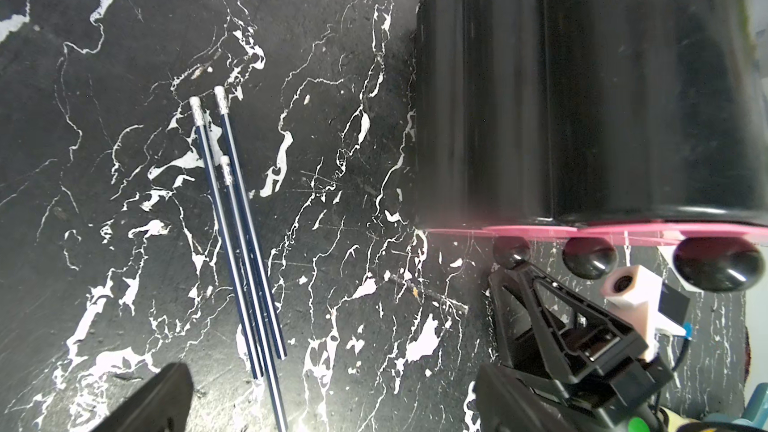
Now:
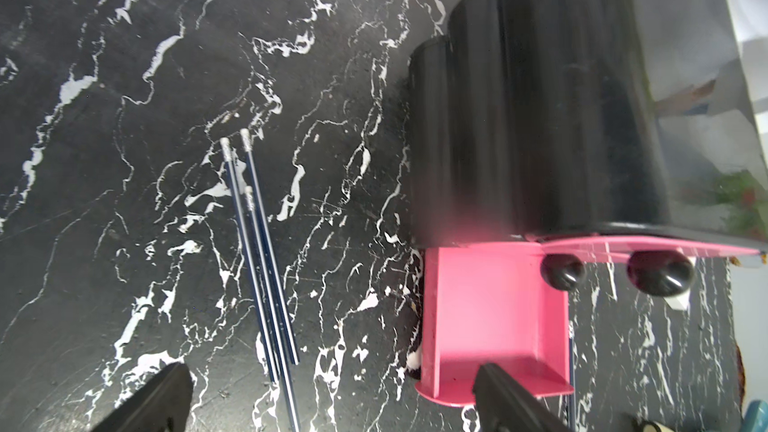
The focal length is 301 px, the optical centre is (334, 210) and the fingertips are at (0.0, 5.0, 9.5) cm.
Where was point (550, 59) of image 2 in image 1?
out of view
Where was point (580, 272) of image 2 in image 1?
[612, 259]
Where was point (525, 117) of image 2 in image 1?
[566, 69]
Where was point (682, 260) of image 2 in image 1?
[750, 250]
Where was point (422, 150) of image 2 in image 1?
[431, 114]
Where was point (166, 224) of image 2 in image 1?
[125, 201]
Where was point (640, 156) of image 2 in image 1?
[732, 117]
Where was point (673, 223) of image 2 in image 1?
[766, 207]
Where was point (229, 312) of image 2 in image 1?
[204, 303]
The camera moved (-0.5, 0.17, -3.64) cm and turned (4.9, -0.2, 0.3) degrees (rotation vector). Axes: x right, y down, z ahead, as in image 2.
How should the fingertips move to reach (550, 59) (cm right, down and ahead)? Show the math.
Same point in image 1: out of view, so can't triangulate
Depth ~ 18.1 cm
Right of the camera ~ 13.1 cm
Down from the camera ~ -8.5 cm
From the fingertips = (right, down, depth) - fingertips = (13.1, -8.5, 18.1) - (0.0, 5.0, 9.5) = (13.1, -13.5, 8.6) cm
Between the fingers? no
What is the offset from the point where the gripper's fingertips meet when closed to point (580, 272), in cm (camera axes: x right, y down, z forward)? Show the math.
Same point in image 1: (612, 259)
Lens distortion: small
With the camera's turn undone = (612, 259) rotated by (-4.9, 0.2, -0.3) degrees = (619, 285)
Disparity in x = 619 - 580 = 39 px
Pixels from centre = 619 - 334 = 285 px
Depth = (focal length * move right - pixels from centre * move ahead) / disparity = (301 * (-0.5) - 285 * (-3.64)) / 39 = (-150.5 - (-1037.4)) / 39 = 886.9 / 39 = 22.7 cm
Right of the camera ~ 18.6 cm
Down from the camera ~ 4.4 cm
From the fingertips = (right, down, depth) - fingertips = (18.6, 4.4, 22.7) - (0.0, 5.0, 9.5) = (18.6, -0.6, 13.2) cm
Between the fingers? no
